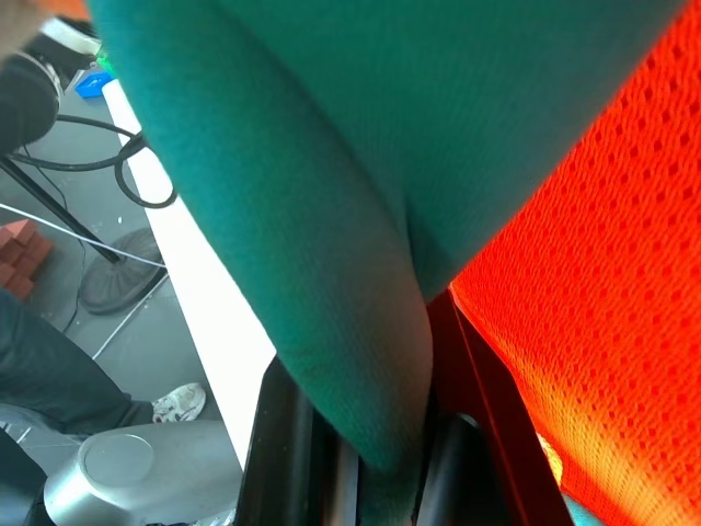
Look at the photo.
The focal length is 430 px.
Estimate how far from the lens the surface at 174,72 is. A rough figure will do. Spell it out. Two inches.
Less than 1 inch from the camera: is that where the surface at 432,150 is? No.
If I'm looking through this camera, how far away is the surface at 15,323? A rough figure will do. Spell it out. Twenty-seven inches.
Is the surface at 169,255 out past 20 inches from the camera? No.
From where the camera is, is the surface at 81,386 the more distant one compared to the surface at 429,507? Yes.
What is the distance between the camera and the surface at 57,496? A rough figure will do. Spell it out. Thirteen inches.
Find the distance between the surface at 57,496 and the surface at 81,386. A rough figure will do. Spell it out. Twenty-two inches.
